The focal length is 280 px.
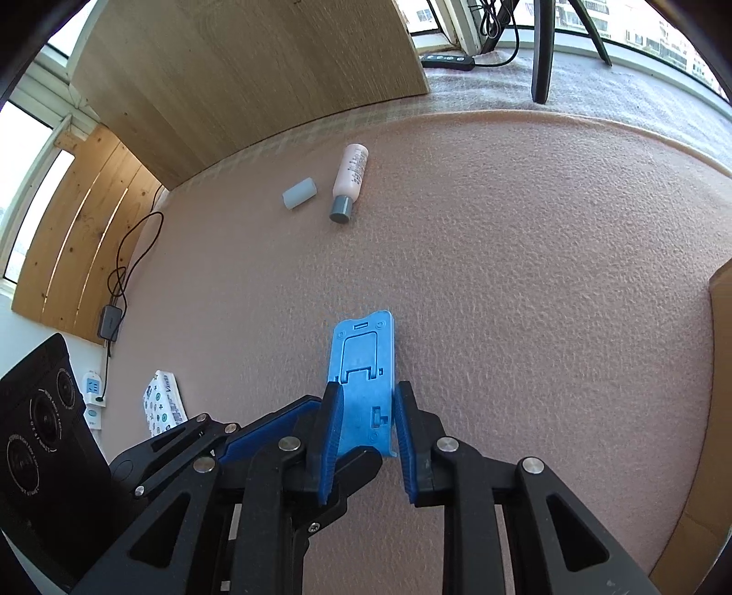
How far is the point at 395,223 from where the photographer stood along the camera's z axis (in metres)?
0.17

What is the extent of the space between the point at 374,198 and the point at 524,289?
118 mm

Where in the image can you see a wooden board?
(252, 69)

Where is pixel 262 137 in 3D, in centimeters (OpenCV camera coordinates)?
(-13.7, -23.5, 29.7)

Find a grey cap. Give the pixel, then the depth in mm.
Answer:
[341,210], 180 mm

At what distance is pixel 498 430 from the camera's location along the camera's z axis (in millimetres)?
118

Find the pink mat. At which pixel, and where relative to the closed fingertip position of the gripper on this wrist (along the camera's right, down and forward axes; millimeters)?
[526, 275], offset (83, -59, 2)

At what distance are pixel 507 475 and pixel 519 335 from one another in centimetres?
7.9

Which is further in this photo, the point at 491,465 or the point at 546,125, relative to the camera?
the point at 546,125

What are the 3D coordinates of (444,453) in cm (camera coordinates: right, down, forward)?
(2.2, 3.8, 7.1)

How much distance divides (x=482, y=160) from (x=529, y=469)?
18.2cm

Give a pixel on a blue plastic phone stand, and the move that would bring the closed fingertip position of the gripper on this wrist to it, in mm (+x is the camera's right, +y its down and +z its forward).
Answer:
(364, 362), offset (-3, -16, 1)

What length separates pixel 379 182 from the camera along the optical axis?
19.0cm

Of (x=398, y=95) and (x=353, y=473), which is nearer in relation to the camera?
(x=353, y=473)

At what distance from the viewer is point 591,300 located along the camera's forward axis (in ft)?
0.37

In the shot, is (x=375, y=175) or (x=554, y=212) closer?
(x=554, y=212)

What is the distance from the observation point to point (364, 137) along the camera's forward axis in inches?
8.38

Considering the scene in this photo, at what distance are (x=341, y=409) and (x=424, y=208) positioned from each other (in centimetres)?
13.1

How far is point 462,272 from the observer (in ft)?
0.48

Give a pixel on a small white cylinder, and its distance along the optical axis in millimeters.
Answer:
(300, 193), 211 millimeters

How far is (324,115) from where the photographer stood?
254 millimetres

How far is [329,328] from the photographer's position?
173 mm
